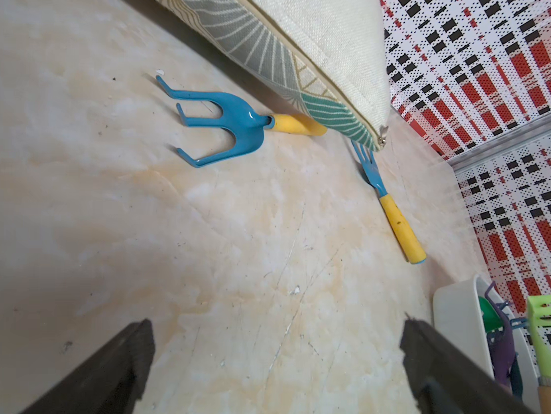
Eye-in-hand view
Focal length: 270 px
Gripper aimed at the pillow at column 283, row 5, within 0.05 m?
no
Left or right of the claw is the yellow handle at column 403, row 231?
Going by the photo, right.
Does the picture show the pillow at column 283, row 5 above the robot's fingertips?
Yes.
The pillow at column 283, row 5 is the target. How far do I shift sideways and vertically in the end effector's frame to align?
To line the gripper up with the pillow at column 283, row 5 in its own frame, it should move 0.006 m to the right and 0.107 m up.
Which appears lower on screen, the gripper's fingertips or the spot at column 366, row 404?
The spot at column 366, row 404 is lower in the shot.
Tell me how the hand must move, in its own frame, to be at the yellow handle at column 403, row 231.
It's 0.188 m to the right, 0.150 m down and 0.261 m forward.
